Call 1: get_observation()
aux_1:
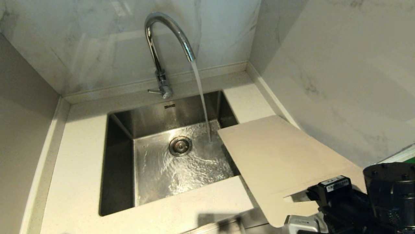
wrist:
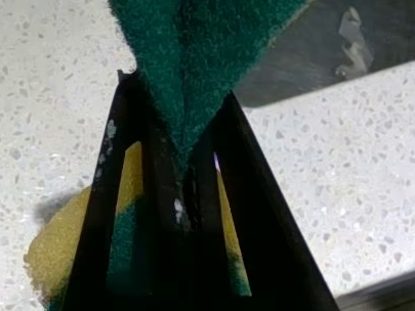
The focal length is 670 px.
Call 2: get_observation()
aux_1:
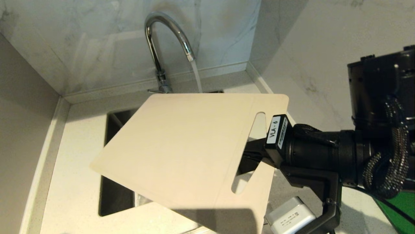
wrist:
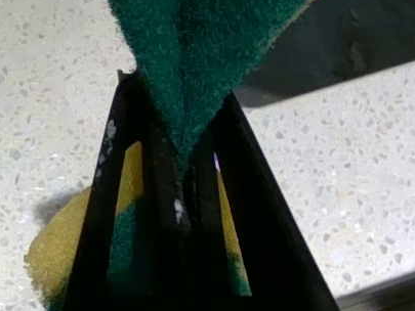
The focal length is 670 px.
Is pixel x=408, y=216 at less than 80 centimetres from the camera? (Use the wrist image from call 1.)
yes
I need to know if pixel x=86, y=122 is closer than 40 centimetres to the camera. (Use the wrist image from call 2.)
yes
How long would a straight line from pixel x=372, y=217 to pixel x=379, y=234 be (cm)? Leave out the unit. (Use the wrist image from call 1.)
0.8
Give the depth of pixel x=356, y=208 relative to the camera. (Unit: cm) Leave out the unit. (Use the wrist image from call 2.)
32.5
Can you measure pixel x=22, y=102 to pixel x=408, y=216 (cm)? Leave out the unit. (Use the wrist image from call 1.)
19.2
